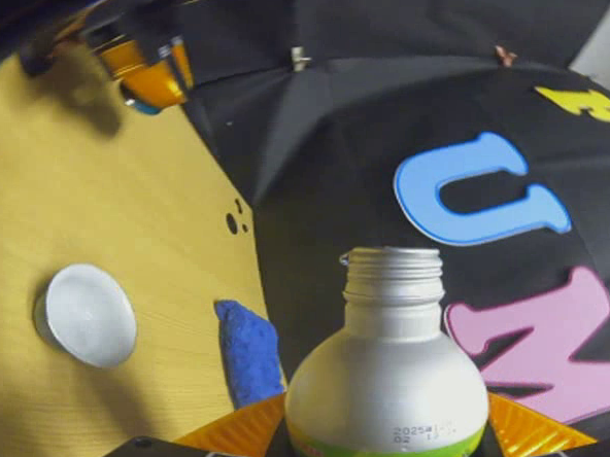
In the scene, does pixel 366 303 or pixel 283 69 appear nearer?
pixel 366 303

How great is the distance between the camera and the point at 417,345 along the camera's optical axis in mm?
83

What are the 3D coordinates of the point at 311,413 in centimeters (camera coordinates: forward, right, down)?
(7.9, -0.1, 5.8)

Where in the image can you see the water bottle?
[386,407]

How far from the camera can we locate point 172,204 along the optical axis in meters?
0.381

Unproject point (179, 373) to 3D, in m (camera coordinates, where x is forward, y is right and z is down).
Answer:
(0.286, -0.135, 0.155)

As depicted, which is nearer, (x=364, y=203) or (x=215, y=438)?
(x=215, y=438)

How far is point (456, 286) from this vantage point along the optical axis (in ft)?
1.615

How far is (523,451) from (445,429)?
2.6 cm

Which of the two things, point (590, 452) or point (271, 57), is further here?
point (271, 57)

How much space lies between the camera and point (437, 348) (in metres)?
0.083

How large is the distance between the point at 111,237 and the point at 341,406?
0.851 feet

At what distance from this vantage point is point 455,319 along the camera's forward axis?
0.468 meters

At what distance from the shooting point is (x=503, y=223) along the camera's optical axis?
0.511 metres

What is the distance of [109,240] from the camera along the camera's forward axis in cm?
25.1

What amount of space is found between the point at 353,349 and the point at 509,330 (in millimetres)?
482

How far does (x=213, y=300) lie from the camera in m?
0.419

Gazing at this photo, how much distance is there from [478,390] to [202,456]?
3.34 inches
